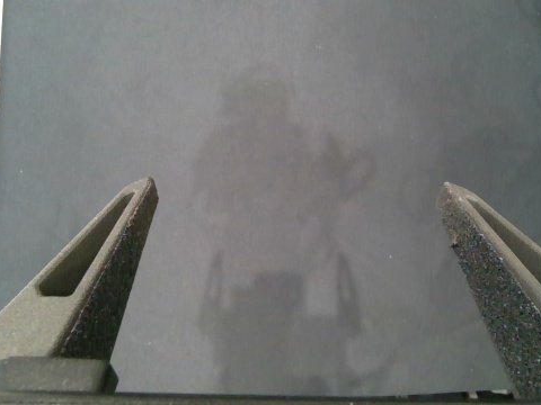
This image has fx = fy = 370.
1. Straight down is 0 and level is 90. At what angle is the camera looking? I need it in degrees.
roughly 9°
